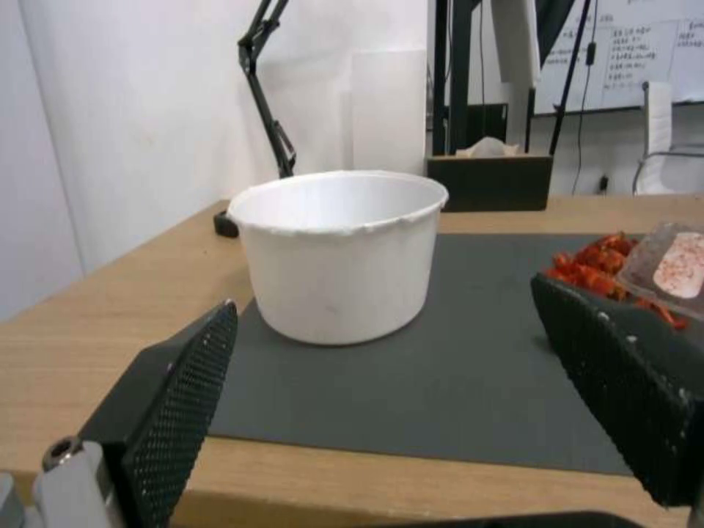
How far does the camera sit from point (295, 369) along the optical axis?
31.6 centimetres

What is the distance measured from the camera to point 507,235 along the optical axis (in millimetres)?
567

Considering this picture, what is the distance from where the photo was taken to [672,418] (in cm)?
6.7

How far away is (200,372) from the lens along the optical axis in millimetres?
95

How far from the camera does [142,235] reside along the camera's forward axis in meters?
0.959

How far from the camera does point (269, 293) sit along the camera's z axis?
336 mm

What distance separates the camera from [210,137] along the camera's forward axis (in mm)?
864

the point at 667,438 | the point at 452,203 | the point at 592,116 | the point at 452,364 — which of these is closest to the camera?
the point at 667,438

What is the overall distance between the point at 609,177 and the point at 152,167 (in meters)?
2.923

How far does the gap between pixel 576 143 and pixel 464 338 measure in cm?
275.3

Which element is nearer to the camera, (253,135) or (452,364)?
(452,364)

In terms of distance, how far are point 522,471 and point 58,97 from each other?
1154mm

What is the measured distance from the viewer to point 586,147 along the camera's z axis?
8.305 feet

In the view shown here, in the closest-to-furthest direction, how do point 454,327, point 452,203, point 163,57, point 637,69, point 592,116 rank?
point 454,327, point 452,203, point 163,57, point 637,69, point 592,116

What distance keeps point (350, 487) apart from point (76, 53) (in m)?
1.041

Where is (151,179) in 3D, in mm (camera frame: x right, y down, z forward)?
(-513, -168, 913)

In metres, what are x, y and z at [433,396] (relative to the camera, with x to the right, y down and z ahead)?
(0.064, 0.076, 0.276)

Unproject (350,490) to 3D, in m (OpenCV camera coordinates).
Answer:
(0.000, 0.101, 0.215)

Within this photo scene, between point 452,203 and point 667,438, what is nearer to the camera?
point 667,438

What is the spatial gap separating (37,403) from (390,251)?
317mm

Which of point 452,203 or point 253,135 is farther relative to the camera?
point 253,135

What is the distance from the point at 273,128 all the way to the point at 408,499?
606 millimetres

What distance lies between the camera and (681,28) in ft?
6.852
